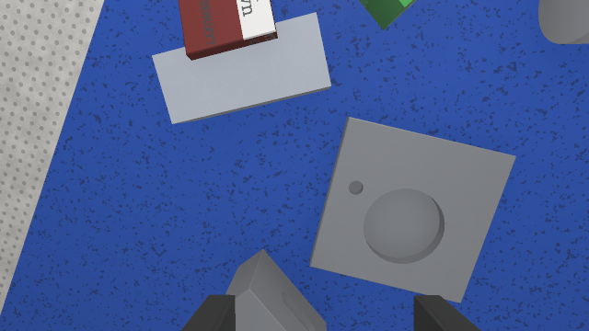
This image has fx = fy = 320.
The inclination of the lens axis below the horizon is 79°.
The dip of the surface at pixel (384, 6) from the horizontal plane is 90°.
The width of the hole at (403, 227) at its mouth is 4.6 cm.
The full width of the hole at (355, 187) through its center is 0.8 cm.
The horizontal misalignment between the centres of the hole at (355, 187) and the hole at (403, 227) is 3.6 cm.
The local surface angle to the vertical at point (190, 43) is 71°.
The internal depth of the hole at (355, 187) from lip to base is 0.5 cm.
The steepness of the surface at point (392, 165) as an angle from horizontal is 0°.
